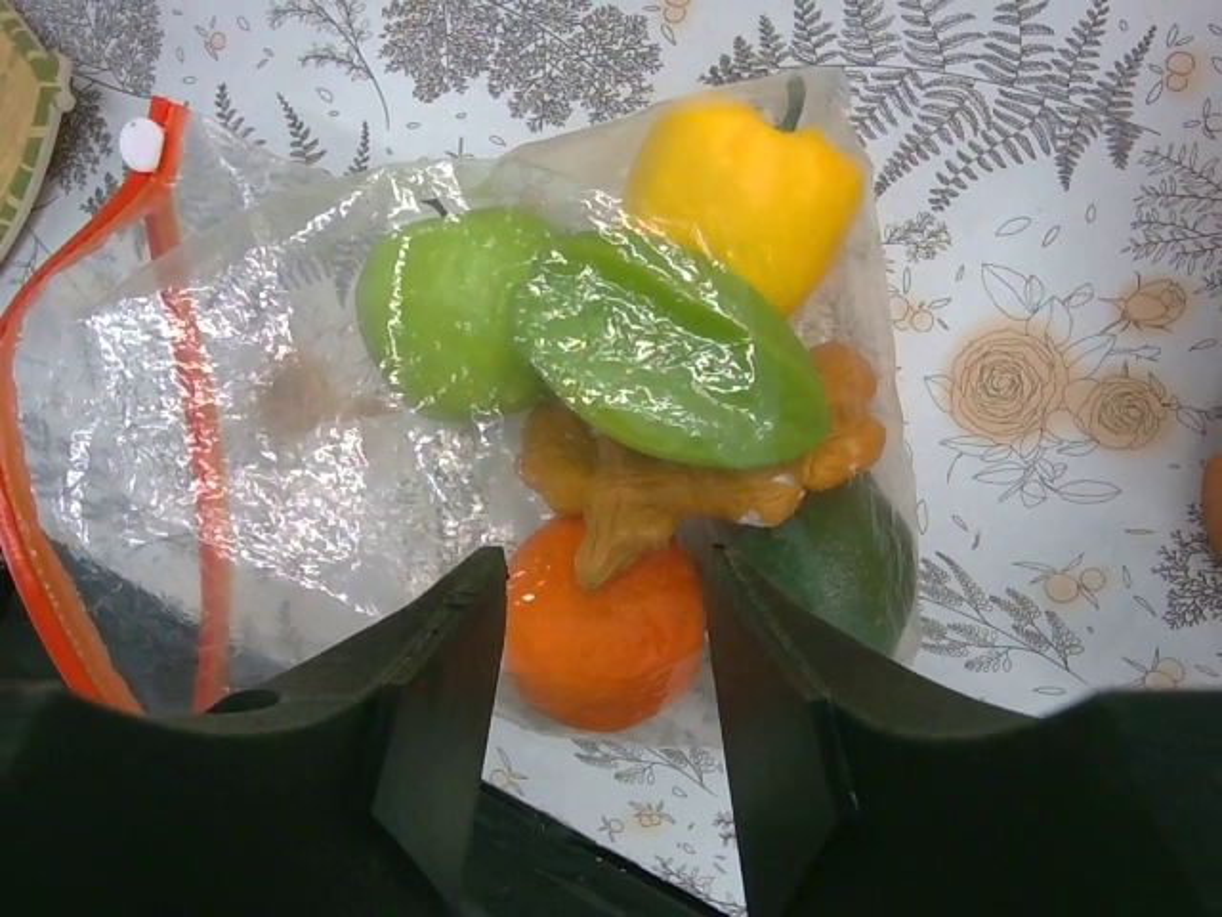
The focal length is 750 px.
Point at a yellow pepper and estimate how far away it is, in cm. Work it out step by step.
Position in the image: (749, 191)
Edge pixels: (663, 113), (847, 231)
Size in the image = sqrt((847 - 663)^2 + (231 - 113)^2) = 219 px
True size ≈ 6.6 cm
Distance from the camera = focal length * true size / size in the image = 750 * 6.6 / 219 = 22.6 cm
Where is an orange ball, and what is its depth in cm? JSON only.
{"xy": [600, 658], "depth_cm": 22.6}
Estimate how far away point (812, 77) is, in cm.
28.2
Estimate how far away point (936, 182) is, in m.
0.275
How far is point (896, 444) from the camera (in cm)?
28.1
